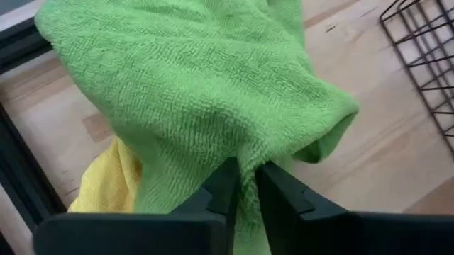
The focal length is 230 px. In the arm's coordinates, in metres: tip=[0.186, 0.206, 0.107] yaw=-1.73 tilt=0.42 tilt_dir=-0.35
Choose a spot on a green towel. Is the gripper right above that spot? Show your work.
Green towel: pixel (245, 151)
Spot straight below the gripper: (249, 169)
Gap right in the picture ≈ -0.003 m
Gap up in the picture ≈ 0.009 m
Picture right, in the arm's axes = (cos(yaw), sin(yaw)) = (cos(-1.73), sin(-1.73)) = (-0.159, -0.987)
Picture up, in the arm's axes = (-sin(yaw), cos(yaw)) = (0.987, -0.159)
Move = gap right × picture right + gap up × picture up = -0.003 × (-0.159, -0.987) + 0.009 × (0.987, -0.159) = (0.009, 0.002) m
Target = tip + move = (0.186, 0.206) + (0.009, 0.002) = (0.195, 0.208) m
Length of the move = √(0.009² + 0.002²) = 0.009 m
Lined up (within 0.02 m)? 0.009 < 0.02, so yes
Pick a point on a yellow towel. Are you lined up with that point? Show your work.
Yellow towel: pixel (107, 187)
Spot straight below the gripper: (249, 169)
Gap right in the picture ≈ -0.101 m
Gap up in the picture ≈ -0.022 m
Picture right, in the arm's axes = (cos(yaw), sin(yaw)) = (cos(-1.73), sin(-1.73)) = (-0.159, -0.987)
Picture up, in the arm's axes = (-sin(yaw), cos(yaw)) = (0.987, -0.159)
Move = gap right × picture right + gap up × picture up = -0.101 × (-0.159, -0.987) + (-0.022) × (0.987, -0.159) = (-0.006, 0.103) m
Target = tip + move = (0.186, 0.206) + (-0.006, 0.103) = (0.180, 0.309) m
Length of the move = √((-0.006)² + 0.103²) = 0.103 m
Lined up (within 0.02 m)? 0.103 ≥ 0.02, so no
